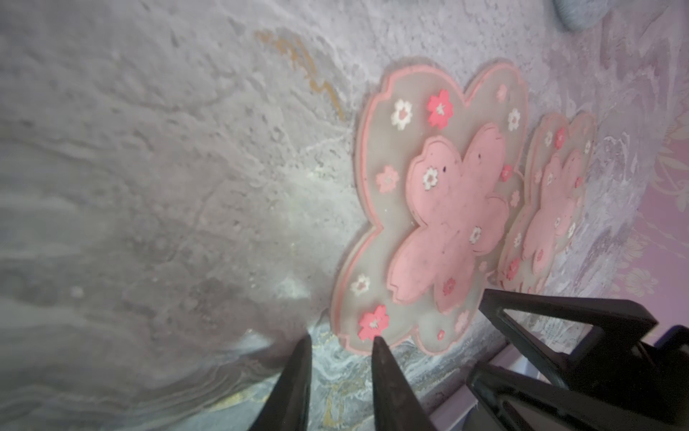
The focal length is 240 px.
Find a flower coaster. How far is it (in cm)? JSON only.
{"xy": [439, 141], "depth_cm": 10.9}
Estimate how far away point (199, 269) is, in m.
0.069
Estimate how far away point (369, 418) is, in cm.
13.2
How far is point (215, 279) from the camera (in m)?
0.072
